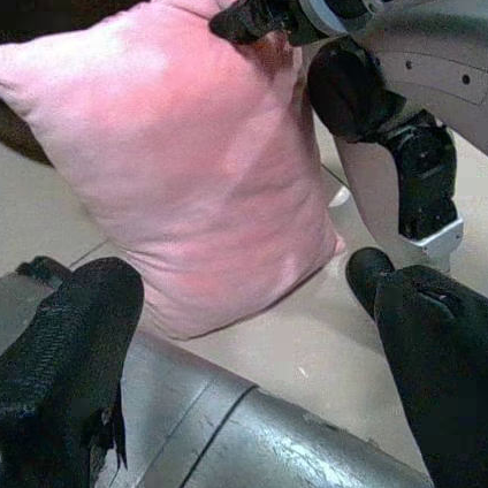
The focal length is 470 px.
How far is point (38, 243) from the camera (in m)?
0.656
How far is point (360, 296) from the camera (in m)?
0.611
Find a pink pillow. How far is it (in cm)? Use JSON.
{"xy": [176, 130], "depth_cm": 38.8}
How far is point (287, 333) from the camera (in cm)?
59.4
